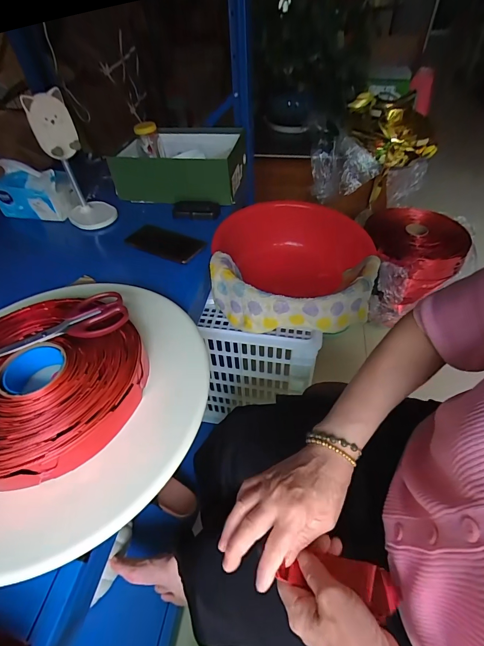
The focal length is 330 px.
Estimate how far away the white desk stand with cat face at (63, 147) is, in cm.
70.3
